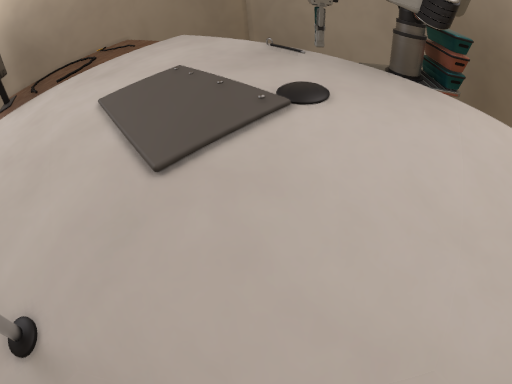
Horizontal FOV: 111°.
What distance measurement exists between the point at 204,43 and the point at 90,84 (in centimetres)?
43.8

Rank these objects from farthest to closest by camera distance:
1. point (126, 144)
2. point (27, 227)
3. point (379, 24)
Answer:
point (379, 24), point (126, 144), point (27, 227)

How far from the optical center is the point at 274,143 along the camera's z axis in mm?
332

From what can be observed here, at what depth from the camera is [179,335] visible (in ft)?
0.56

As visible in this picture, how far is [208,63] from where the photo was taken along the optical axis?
2.103 feet

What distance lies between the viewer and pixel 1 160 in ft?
1.39

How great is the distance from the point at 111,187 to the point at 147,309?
0.588 feet

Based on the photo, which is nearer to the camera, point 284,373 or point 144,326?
point 284,373

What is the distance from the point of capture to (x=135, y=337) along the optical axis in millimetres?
167

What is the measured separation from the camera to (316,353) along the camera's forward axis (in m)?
0.15

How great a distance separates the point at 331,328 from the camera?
0.541 feet

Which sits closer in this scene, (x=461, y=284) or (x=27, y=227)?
(x=461, y=284)

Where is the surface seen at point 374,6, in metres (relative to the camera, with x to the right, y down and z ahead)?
(0.815, -1.275, 1.375)

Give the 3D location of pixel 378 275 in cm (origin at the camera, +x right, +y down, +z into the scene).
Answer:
(9.9, 6.7, 19.0)

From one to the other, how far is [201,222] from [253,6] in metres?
2.70

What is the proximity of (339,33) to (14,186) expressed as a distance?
2.14 m

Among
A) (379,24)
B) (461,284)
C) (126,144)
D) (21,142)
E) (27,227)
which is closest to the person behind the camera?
(461,284)

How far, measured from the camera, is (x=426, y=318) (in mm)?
156

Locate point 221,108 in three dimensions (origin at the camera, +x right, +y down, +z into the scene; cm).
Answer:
(-5.4, -13.0, 39.5)

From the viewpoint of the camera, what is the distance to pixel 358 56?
1.72 m

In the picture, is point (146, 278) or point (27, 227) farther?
point (27, 227)

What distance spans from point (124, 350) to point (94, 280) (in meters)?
0.08

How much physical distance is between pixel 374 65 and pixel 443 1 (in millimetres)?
866
